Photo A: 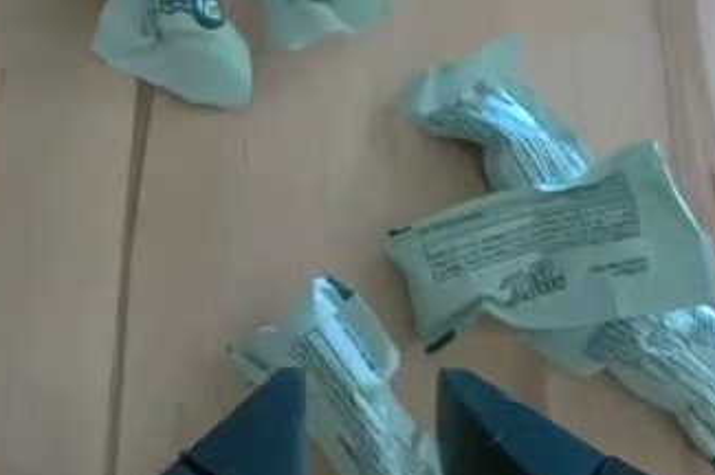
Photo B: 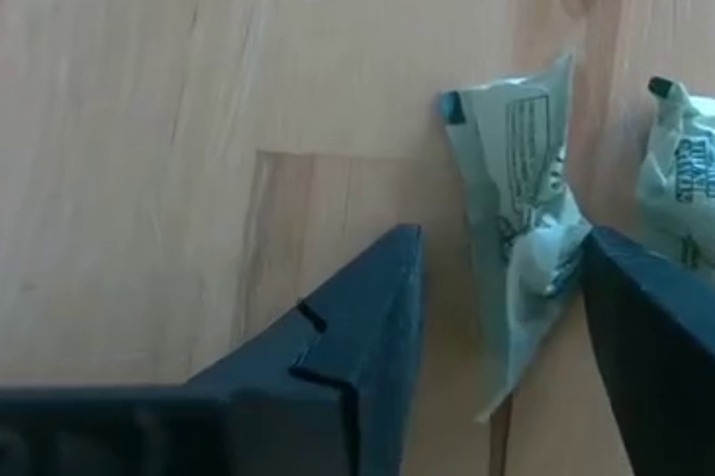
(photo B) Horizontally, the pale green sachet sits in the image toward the right.
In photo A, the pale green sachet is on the left.
